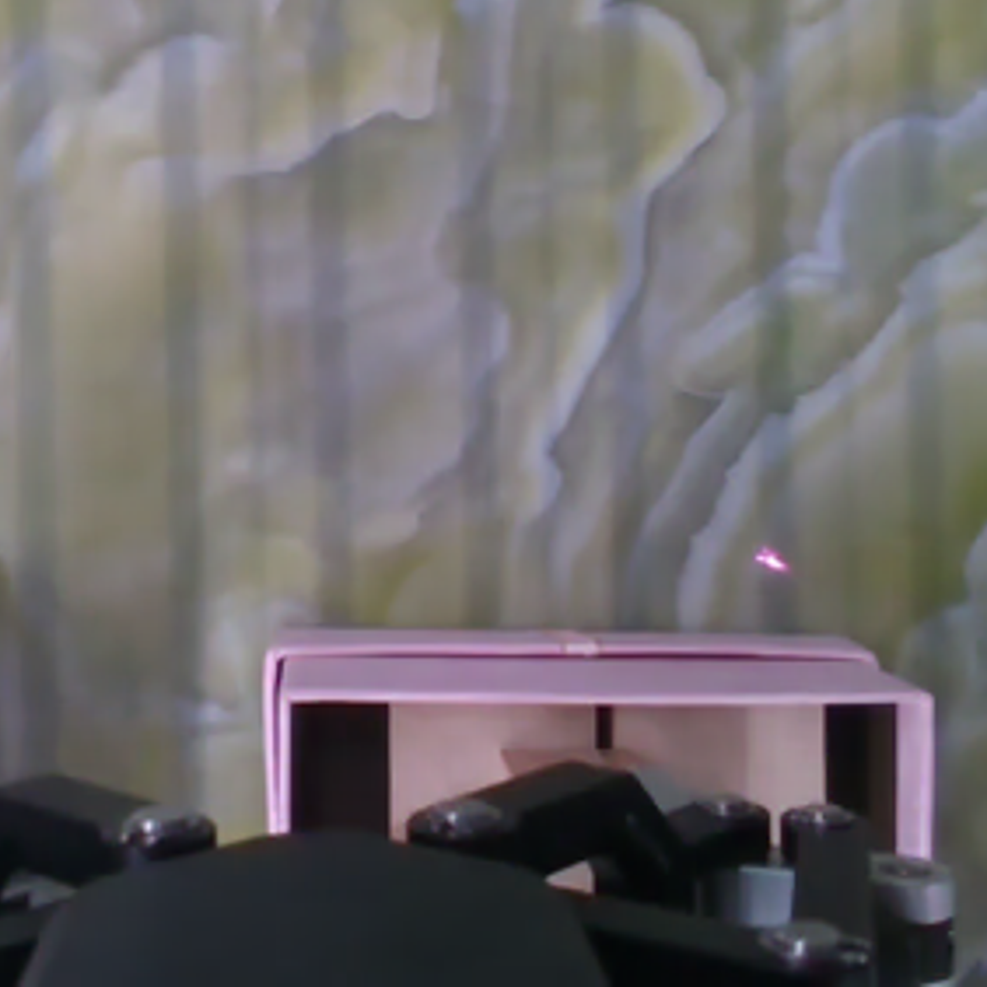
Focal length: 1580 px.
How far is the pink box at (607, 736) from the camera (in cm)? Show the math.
Real size ≈ 14.8 cm
Endpoints: (268, 724), (933, 749)
Size in the image = √((933 - 268)² + (749 - 724)²) = 665 px
Distance from the camera = focal length × real size / size in the image = 1580 × 14.8 / 665 = 35.2 cm
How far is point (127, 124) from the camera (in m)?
0.423
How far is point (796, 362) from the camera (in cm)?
42.6
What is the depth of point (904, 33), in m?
0.427
